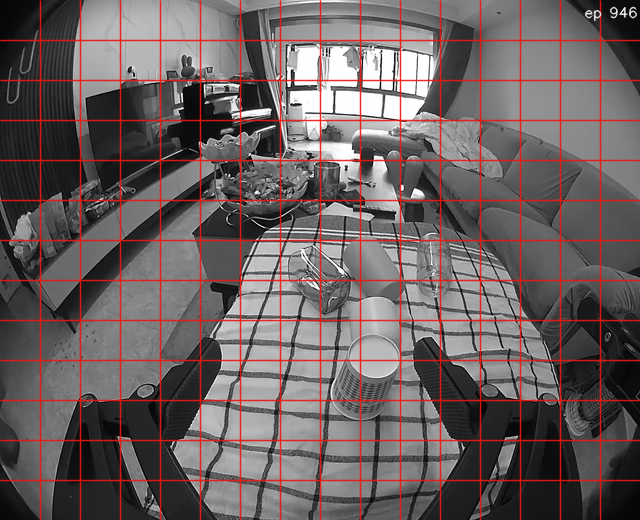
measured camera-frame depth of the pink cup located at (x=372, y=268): 15.0 inches
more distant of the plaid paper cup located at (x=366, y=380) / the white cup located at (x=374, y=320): The white cup
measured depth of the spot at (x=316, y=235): 21.7 inches
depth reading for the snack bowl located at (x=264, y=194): 28.9 inches
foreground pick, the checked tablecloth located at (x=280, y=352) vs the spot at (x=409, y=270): The checked tablecloth located at (x=280, y=352)
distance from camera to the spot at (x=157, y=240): 57.8 inches
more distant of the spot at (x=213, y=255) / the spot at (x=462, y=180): The spot at (x=462, y=180)
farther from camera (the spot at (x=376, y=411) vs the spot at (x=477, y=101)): The spot at (x=477, y=101)
